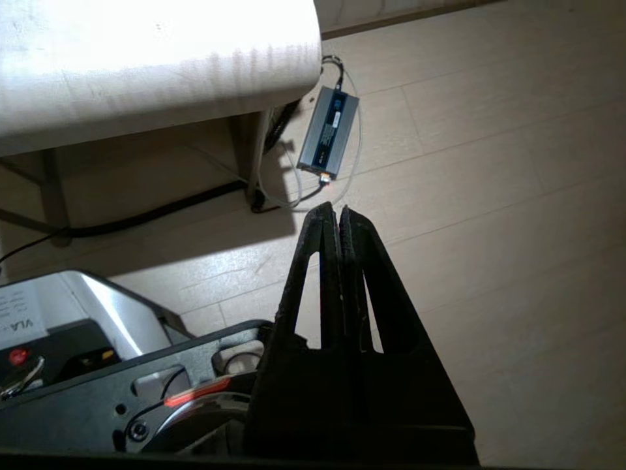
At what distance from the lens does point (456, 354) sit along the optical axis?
115.6 cm

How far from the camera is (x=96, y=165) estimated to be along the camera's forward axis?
3.363 ft

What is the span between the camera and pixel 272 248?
3.574ft

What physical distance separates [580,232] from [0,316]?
1462mm

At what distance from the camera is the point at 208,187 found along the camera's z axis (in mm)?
1060

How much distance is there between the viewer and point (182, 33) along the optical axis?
0.292 metres

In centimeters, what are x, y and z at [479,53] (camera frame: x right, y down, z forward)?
(50.2, -54.6, 127.7)

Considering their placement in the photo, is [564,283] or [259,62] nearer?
[259,62]

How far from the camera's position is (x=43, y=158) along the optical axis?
98.8 cm

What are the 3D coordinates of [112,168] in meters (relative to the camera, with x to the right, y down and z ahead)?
(-0.501, -0.167, 1.030)

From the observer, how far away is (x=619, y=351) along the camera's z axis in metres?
1.217

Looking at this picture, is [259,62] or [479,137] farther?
[479,137]

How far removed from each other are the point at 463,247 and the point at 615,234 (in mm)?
483

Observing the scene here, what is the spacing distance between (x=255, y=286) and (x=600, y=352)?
1000 mm

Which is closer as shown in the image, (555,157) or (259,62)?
(259,62)

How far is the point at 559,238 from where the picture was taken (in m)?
1.239

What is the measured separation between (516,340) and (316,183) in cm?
70.9

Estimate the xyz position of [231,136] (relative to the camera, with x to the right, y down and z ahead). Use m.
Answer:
(-0.214, -0.255, 1.085)

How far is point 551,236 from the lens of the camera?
1237mm

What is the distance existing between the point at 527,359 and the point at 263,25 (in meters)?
1.191

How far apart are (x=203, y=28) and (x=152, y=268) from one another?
83.5cm
